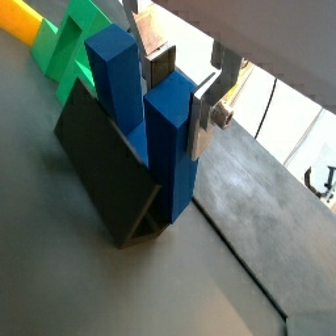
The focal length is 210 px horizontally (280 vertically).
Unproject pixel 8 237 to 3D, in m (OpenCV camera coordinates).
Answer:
(-0.080, 0.026, 0.104)

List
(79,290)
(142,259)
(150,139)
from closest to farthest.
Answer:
(79,290) → (150,139) → (142,259)

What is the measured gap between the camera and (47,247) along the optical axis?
0.115m

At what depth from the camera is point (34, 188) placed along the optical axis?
5.41 inches

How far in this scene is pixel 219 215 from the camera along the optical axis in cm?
36.0

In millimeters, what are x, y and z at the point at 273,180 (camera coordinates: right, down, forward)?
(218, 16, 406)

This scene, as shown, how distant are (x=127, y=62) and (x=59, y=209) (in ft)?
0.317

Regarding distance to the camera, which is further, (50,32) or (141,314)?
(50,32)

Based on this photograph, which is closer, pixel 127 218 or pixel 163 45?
pixel 163 45

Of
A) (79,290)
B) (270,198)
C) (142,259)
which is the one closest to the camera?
(79,290)

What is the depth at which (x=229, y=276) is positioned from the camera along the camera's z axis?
0.867 feet

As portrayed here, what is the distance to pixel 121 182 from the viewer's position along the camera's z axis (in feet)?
0.520

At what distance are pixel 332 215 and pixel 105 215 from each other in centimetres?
42.2

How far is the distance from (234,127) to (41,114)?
1.268 ft

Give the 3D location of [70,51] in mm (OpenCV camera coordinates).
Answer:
(-138, -130, 300)

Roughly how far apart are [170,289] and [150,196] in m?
0.063

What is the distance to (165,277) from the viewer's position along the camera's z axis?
172 mm

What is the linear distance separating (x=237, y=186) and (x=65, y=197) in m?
0.320

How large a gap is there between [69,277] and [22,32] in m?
0.333

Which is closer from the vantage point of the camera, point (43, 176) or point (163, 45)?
point (163, 45)

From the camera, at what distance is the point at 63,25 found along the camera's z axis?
0.914ft

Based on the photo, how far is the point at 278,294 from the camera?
12.09 inches

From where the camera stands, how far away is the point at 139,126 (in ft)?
0.670
